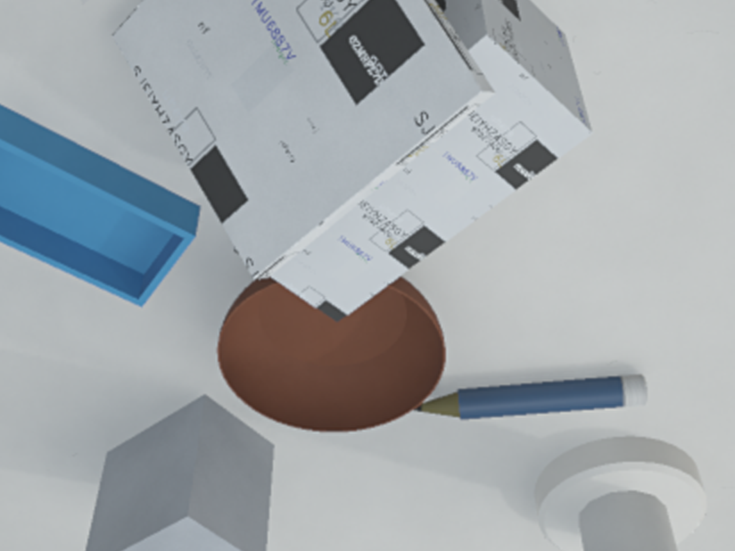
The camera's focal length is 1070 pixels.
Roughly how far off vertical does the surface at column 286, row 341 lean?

89°

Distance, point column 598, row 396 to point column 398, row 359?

10.0 cm

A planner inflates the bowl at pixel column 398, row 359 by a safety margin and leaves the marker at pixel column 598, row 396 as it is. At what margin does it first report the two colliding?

2.6 cm

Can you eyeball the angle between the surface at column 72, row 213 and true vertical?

90°

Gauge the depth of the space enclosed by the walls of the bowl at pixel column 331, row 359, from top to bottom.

2.9 cm

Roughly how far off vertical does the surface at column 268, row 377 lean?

35°

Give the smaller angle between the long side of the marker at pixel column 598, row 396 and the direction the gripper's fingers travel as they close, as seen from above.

9°

